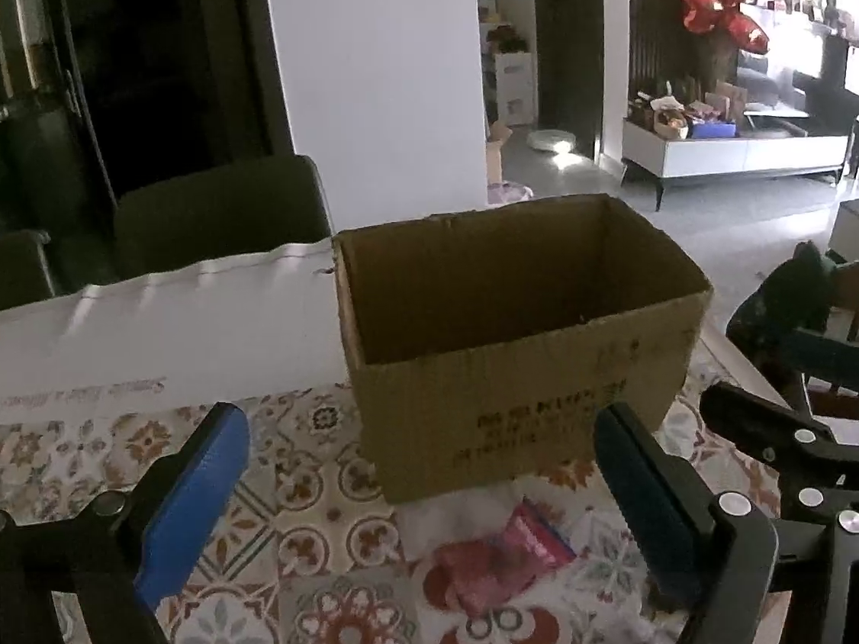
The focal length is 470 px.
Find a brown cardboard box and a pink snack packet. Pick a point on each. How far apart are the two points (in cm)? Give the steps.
Brown cardboard box: pixel (522, 352), depth ≈ 24.1 cm
Pink snack packet: pixel (492, 568), depth ≈ 25.4 cm
Gap in the image plane ≈ 14.5 cm
Depth gap = 25.4 - 24.1 = 1.3 cm
Distance = √(gap in the image plane² + depth gap²) = √(14.5² + 1.3²) = 14.6 cm
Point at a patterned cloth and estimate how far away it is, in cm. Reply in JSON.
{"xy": [318, 596], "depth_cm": 25.7}
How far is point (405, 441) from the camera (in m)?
0.269
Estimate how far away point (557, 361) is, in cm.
25.1
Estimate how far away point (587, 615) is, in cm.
22.8
